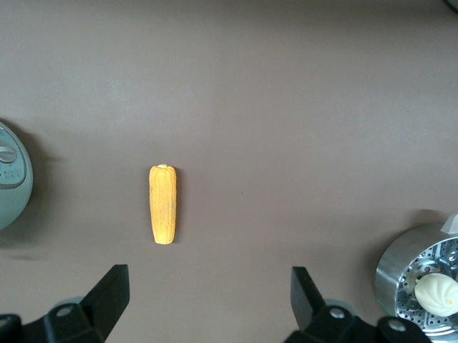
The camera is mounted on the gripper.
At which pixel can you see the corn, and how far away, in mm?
(163,203), 525 mm
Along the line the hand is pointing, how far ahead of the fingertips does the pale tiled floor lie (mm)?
can't see any pale tiled floor
